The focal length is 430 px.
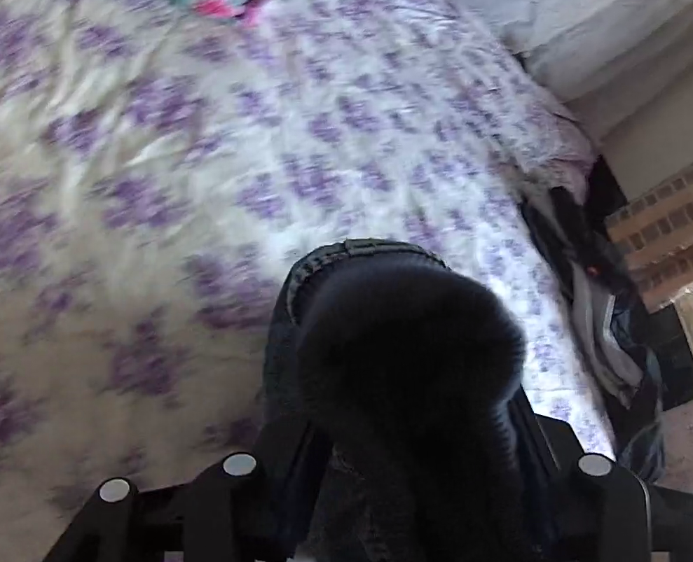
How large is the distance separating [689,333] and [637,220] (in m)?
0.379

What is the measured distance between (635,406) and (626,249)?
0.496 meters

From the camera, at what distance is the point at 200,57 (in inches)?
13.20

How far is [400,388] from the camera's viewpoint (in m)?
0.081

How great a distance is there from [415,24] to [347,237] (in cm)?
54.5

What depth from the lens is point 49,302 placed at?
18.8 cm

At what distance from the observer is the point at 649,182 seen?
3.235 feet

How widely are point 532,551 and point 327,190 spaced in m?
0.368

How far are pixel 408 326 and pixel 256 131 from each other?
0.315 metres

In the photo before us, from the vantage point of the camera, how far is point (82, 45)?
0.252 meters

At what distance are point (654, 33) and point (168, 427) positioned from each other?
49.24 inches

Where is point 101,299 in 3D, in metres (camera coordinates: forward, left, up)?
(0.210, 0.136, -0.010)

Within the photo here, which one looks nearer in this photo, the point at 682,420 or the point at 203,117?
the point at 203,117

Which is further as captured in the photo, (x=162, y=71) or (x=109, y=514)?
(x=162, y=71)

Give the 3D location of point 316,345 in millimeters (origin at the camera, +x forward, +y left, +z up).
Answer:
(82, 6, -12)

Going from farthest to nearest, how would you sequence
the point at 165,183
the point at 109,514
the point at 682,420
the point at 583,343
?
1. the point at 682,420
2. the point at 583,343
3. the point at 165,183
4. the point at 109,514

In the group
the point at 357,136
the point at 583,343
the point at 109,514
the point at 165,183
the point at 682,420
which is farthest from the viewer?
the point at 682,420

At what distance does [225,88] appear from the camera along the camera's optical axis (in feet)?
1.112

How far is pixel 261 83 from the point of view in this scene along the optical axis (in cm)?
38.3

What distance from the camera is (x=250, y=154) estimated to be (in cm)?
33.2

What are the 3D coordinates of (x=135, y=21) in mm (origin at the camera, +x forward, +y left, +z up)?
(299, 198, 226)

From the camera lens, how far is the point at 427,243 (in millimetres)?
487
